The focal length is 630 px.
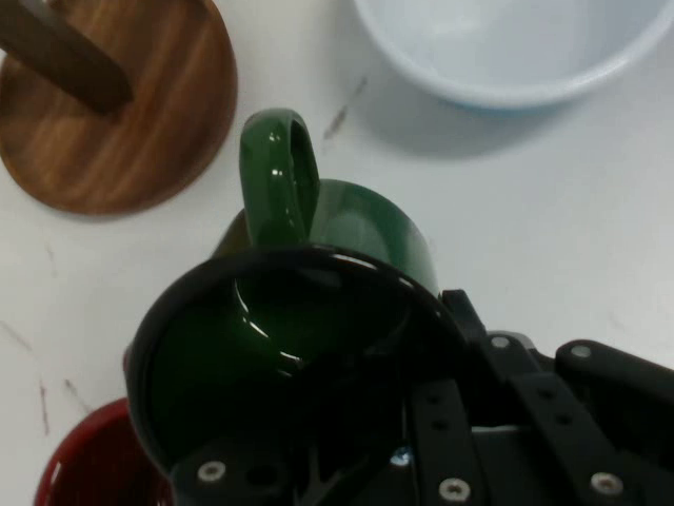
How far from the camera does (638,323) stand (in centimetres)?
29.9

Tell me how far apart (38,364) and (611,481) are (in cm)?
32.6

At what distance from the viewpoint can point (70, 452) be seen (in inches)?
9.61

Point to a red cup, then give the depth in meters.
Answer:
(84,464), 0.256 meters

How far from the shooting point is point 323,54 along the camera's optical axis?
1.157ft

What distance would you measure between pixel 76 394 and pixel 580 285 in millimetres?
264

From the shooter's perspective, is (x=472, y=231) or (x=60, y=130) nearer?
(x=472, y=231)

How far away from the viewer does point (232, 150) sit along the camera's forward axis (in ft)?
1.151

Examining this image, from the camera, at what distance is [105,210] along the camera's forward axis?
13.62 inches

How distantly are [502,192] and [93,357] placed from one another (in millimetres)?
232

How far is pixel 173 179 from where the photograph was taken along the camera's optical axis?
0.341 meters

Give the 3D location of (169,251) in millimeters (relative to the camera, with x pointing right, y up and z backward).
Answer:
(-91, 0, -346)

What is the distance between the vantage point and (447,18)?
13.43 inches

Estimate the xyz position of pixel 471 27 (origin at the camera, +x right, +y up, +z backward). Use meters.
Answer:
(0.070, 0.118, -0.338)

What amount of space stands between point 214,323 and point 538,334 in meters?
0.179

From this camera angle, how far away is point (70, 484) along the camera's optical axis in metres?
0.250
